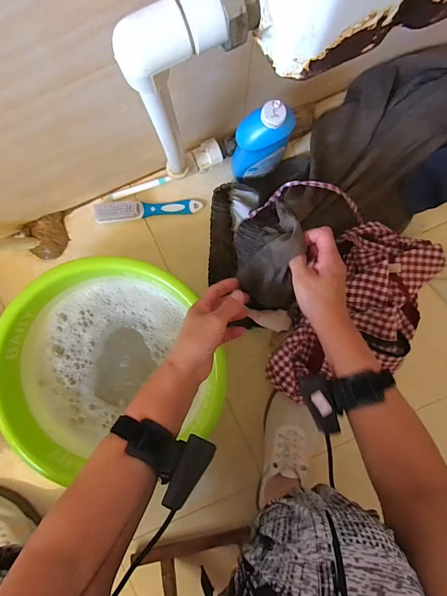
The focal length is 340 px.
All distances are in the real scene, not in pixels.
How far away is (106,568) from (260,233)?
15.42 inches

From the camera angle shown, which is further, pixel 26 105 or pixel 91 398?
pixel 91 398

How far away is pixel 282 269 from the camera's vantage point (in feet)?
1.421

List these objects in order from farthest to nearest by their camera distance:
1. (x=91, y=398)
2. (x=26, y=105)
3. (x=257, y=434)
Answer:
(x=257, y=434)
(x=91, y=398)
(x=26, y=105)

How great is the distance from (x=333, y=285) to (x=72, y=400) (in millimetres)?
456

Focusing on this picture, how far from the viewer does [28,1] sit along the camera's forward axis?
9.97 inches

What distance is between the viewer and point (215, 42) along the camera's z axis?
231 mm

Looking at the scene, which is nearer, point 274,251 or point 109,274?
point 274,251

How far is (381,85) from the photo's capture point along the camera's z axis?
585mm

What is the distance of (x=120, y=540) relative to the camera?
0.296 metres

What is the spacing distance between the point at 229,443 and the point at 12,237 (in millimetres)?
573

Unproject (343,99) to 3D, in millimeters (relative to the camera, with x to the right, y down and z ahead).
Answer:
(214, -356, 614)

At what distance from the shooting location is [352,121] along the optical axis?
1.949 feet

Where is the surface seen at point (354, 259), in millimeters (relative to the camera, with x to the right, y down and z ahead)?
(217, -64, 566)

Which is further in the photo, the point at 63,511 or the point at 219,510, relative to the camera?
the point at 219,510

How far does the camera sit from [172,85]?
1.348ft

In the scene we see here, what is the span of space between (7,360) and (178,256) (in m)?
0.317

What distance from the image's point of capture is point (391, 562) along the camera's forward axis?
0.228 meters

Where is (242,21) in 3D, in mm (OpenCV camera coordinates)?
(12, -178, 221)

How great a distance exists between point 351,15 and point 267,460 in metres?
0.574

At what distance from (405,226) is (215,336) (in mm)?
447

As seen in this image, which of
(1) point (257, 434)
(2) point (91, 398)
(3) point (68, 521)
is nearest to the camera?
(3) point (68, 521)

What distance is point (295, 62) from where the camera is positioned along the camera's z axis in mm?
247
